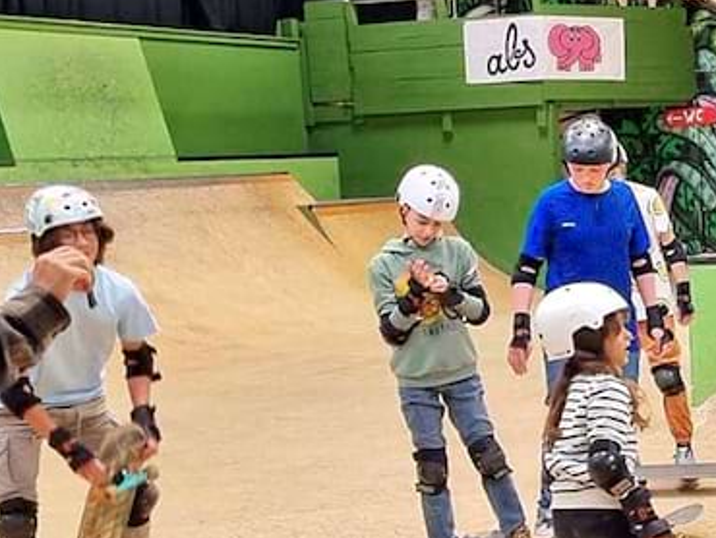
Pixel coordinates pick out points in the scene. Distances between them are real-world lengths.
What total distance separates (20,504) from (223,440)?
3235mm

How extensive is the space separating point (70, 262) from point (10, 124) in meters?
10.1

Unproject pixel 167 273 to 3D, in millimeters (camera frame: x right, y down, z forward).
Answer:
(-1476, 38, 10795)

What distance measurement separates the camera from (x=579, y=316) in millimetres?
3183

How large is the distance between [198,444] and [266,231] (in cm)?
516

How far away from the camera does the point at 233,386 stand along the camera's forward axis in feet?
28.8

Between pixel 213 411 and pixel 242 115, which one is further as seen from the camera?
pixel 242 115

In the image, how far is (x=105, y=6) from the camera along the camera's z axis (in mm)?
14333

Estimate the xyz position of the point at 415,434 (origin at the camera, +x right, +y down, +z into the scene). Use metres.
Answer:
(0.19, 0.54, 4.51)

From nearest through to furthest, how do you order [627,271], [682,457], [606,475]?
[606,475] < [627,271] < [682,457]

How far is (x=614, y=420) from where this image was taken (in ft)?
10.0

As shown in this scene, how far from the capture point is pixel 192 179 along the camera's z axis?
1235cm

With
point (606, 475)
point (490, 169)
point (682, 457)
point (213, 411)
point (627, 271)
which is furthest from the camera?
point (490, 169)

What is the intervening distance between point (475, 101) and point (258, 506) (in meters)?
8.83

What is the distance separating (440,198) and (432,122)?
33.6 feet

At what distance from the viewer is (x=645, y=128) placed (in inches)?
592

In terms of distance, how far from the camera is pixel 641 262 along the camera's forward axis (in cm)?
498

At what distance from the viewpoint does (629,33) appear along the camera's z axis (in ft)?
46.8

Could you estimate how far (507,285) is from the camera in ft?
44.8

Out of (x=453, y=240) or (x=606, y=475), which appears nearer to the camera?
(x=606, y=475)

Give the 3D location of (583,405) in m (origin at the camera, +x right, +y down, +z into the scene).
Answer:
(0.51, 0.31, 3.10)

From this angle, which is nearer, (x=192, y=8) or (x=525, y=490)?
(x=525, y=490)

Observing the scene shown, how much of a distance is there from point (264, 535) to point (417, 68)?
31.4 ft
